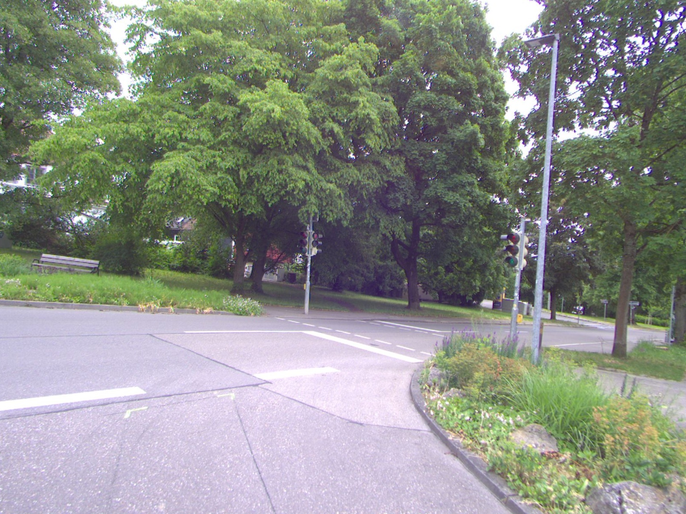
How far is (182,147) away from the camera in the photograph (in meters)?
14.4

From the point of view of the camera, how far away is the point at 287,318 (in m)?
14.0

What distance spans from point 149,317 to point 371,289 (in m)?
38.7

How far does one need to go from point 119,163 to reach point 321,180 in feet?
21.9

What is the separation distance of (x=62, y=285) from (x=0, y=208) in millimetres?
13195

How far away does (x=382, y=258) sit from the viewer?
112 feet

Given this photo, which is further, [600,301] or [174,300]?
[600,301]

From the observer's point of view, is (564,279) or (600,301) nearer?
(564,279)

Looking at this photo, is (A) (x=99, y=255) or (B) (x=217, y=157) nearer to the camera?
(B) (x=217, y=157)

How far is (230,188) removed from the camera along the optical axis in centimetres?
1395

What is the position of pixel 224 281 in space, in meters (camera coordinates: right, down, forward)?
(-8.57, 1.72, 30.75)

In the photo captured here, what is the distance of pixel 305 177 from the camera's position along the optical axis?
14.6m

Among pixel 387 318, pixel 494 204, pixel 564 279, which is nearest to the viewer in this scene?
pixel 387 318

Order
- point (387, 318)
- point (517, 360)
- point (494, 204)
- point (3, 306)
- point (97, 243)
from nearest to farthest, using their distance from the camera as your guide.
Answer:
point (517, 360) → point (3, 306) → point (387, 318) → point (494, 204) → point (97, 243)

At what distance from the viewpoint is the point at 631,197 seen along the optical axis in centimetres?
978

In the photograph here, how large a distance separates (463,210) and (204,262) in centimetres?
2189

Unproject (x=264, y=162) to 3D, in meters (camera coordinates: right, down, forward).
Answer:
(-2.70, -3.14, 14.72)

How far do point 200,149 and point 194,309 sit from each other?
5.31m

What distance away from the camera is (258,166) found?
14.6m

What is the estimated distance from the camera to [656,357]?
47.9ft

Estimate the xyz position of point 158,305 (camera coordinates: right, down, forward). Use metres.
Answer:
(-4.84, 1.24, 11.15)

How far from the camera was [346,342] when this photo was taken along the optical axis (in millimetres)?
9633

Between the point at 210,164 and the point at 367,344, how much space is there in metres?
8.25
